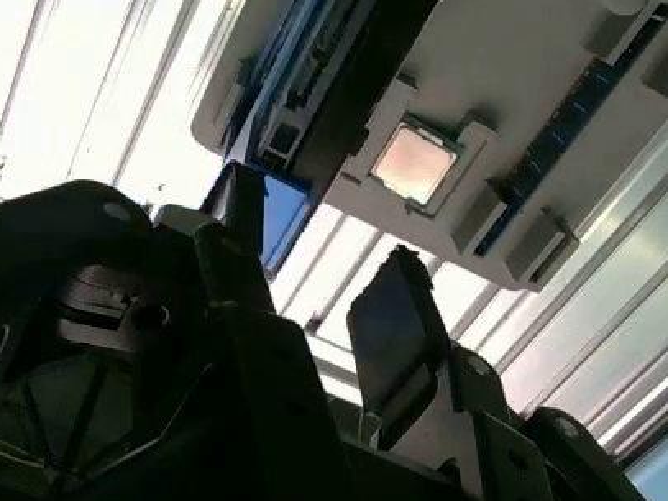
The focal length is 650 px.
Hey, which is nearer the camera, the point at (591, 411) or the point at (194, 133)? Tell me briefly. It's the point at (194, 133).
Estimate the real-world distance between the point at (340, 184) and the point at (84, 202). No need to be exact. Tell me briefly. Somewhere around 10 inches.
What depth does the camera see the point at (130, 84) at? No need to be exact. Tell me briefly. I'd estimate 13 inches.
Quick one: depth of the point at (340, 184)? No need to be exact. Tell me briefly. It's 13 inches away.
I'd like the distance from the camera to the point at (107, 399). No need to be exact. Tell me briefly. Depth: 55 inches.
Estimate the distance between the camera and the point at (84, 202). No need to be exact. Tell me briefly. Roughly 4 inches from the viewpoint.
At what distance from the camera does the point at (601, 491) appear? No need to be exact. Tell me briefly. The point at (601, 491) sits about 4 inches away.
